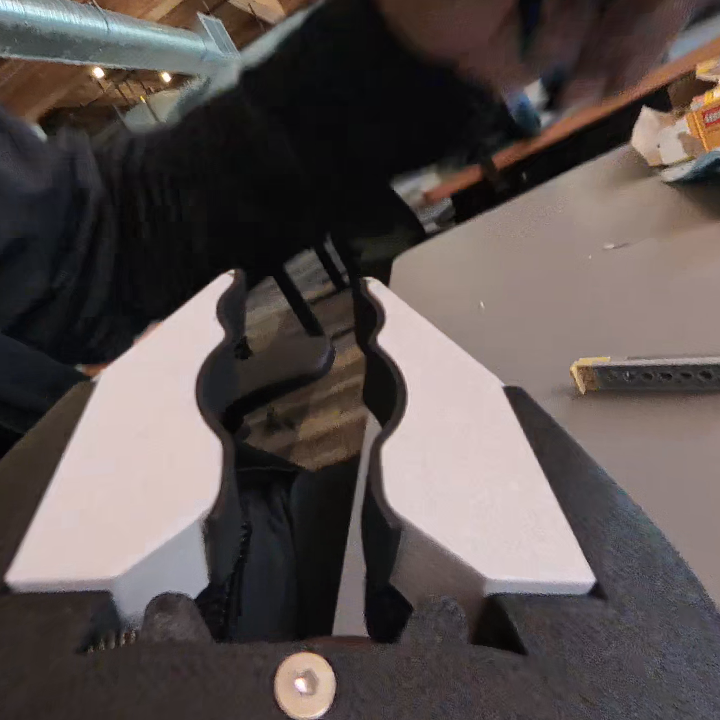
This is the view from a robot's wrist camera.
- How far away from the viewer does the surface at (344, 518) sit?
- 31.6 cm
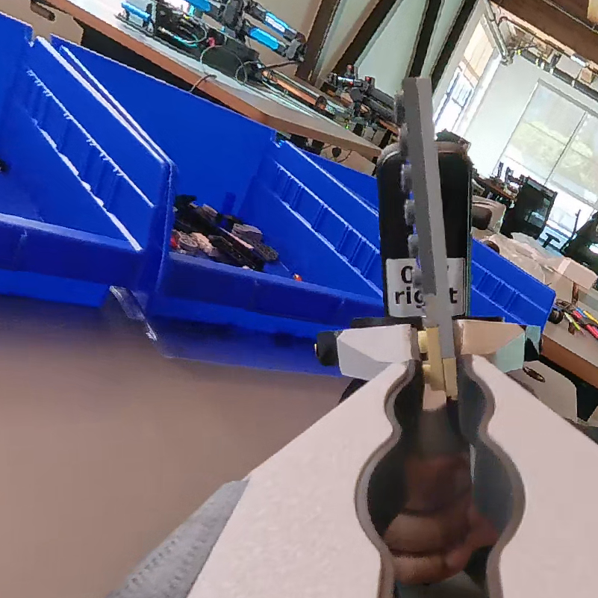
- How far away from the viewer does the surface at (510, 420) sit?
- 10.1 cm
